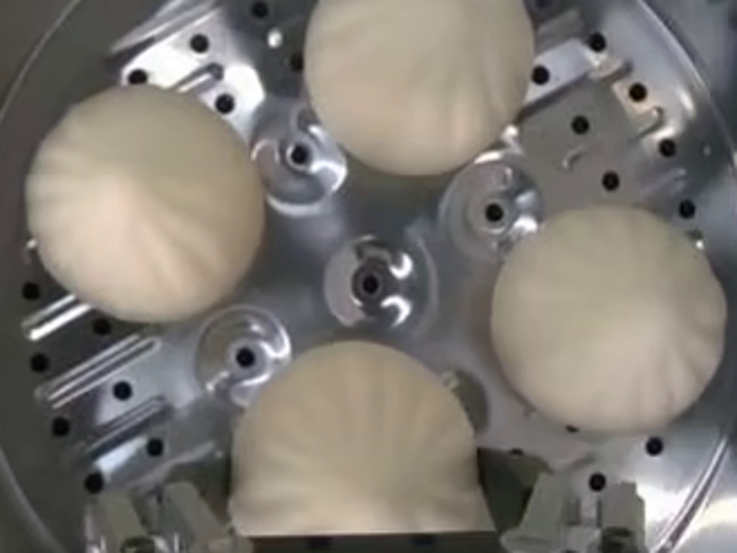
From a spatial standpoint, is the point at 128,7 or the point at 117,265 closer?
the point at 117,265

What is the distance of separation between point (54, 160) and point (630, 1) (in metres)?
0.204

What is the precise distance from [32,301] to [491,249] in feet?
0.539

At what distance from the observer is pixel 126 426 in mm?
255

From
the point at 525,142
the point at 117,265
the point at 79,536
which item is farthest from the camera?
the point at 525,142

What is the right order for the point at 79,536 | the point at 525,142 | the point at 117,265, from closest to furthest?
1. the point at 117,265
2. the point at 79,536
3. the point at 525,142

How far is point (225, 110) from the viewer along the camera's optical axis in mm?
266

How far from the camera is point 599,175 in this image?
0.894ft

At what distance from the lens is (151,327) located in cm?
25.8

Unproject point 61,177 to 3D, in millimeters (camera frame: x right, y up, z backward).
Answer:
(-91, 29, -215)

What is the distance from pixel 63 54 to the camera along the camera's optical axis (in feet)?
0.845

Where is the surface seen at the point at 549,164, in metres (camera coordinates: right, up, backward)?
(0.065, 0.040, -0.272)

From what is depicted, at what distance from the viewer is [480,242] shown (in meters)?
0.268

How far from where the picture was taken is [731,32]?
0.799ft

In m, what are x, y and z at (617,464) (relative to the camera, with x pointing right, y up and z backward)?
(0.092, -0.070, -0.273)

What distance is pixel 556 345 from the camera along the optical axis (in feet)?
0.786

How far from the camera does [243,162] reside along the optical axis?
0.237m

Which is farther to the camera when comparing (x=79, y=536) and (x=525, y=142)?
(x=525, y=142)

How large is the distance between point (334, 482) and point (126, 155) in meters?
0.117

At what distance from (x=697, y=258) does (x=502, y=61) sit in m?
0.089

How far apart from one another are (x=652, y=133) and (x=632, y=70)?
0.98 inches

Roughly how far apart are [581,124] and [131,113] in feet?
0.525
